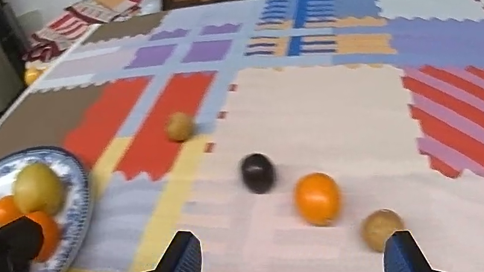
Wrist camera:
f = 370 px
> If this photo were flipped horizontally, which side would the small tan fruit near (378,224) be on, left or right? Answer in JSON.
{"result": "left"}
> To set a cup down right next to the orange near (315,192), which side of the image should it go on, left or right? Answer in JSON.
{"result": "right"}
